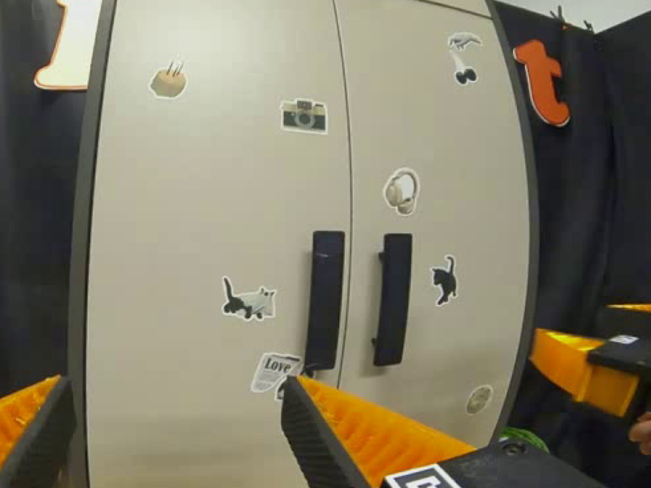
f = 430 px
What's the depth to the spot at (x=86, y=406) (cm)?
About 34.0 cm
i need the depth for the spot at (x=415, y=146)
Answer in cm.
About 44.4 cm
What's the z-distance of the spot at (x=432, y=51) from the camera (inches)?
About 18.1 in
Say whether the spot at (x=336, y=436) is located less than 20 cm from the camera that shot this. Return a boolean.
True
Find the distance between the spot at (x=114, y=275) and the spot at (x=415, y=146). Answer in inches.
About 13.3 in
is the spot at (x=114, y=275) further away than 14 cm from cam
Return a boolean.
True
